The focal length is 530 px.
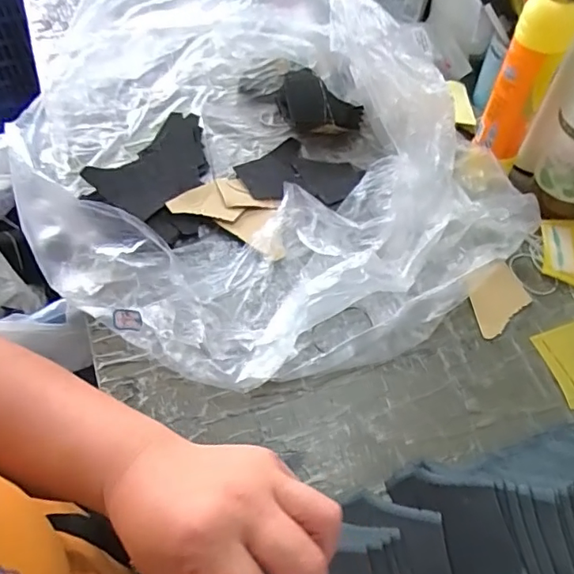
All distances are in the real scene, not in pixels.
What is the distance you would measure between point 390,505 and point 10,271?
62.5 centimetres

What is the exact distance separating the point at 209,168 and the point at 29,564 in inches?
18.03

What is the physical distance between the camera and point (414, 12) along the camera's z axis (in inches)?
29.21

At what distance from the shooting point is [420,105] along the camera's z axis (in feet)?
1.497

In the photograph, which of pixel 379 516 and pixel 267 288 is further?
pixel 267 288

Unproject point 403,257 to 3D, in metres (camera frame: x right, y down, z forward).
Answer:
(0.114, -0.029, 0.508)

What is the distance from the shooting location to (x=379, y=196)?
523 millimetres

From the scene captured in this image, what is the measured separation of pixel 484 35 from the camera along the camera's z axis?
2.138ft

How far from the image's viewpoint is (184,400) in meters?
0.469

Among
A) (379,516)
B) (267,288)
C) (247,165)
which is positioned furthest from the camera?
(247,165)

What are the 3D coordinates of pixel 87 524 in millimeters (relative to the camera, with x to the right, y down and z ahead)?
(-151, 181, 405)

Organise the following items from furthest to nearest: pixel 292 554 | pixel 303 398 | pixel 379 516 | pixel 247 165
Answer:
pixel 247 165 → pixel 303 398 → pixel 379 516 → pixel 292 554

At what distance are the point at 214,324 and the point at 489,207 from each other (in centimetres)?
27.4

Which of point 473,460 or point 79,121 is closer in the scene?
point 473,460

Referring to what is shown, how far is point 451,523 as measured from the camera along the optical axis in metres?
0.394

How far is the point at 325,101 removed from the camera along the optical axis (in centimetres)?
61.6

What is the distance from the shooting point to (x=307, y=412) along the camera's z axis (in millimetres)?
461

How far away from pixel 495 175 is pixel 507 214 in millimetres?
75

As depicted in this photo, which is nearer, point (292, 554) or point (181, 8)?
point (292, 554)

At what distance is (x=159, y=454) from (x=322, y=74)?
42.8 cm

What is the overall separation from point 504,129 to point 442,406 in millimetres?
306

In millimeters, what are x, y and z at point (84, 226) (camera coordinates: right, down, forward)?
(-206, -62, 542)

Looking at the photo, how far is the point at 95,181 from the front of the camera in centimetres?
56.9
